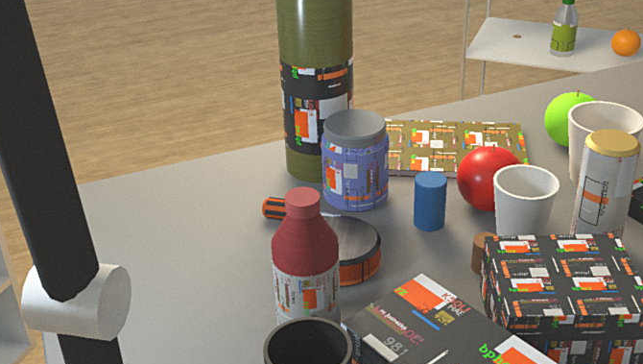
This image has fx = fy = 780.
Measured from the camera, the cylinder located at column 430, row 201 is 34 inches away.
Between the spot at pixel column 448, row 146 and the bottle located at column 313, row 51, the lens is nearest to the bottle located at column 313, row 51.
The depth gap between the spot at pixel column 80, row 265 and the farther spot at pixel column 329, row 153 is 14 inches.
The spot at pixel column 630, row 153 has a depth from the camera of 30 inches.
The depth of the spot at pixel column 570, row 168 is 37 inches.
